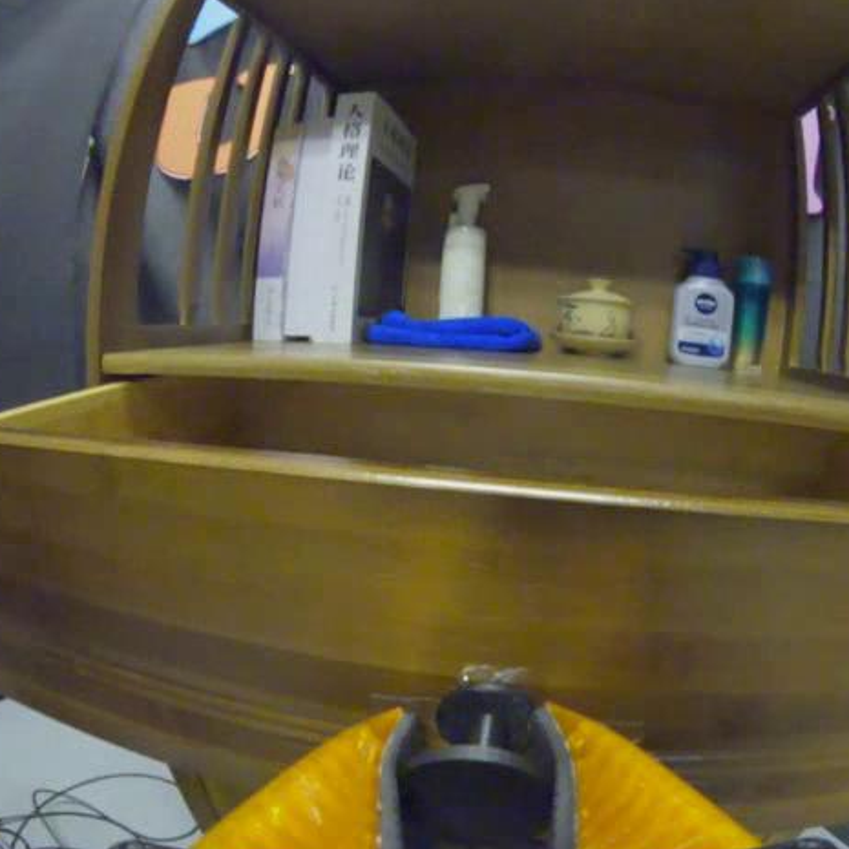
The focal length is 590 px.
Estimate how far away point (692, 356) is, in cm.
55.4
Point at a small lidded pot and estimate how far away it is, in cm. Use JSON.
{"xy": [594, 311], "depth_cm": 51.7}
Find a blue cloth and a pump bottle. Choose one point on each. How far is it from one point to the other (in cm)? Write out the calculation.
Blue cloth: at (450, 333), depth ≈ 47.2 cm
Pump bottle: at (464, 252), depth ≈ 53.7 cm
Gap across the image ≈ 11.6 cm
Depth gap = 53.7 - 47.2 = 6.5 cm
Straight-line distance = √(gap across the image² + depth gap²) = √(11.6² + 6.5²) = 13.3 cm
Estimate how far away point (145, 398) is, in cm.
31.4
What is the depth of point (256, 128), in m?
0.452
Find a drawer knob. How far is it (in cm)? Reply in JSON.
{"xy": [470, 722], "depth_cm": 12.0}
